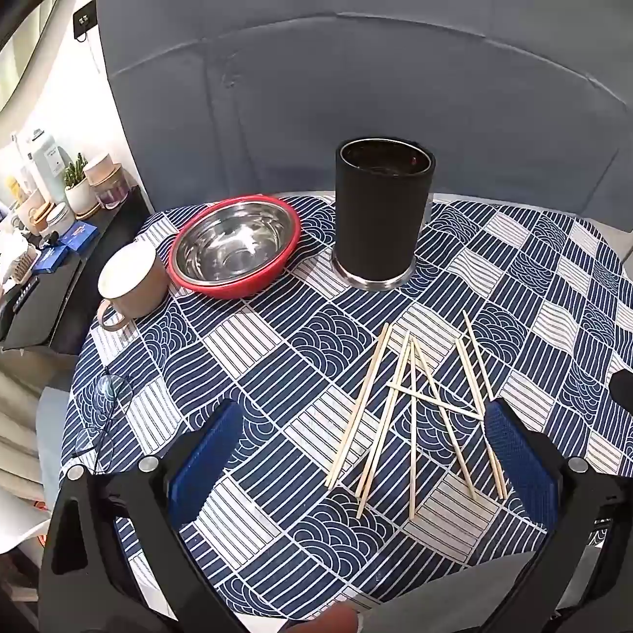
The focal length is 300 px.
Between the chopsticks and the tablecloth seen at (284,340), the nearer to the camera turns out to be the chopsticks.
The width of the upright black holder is four inches.
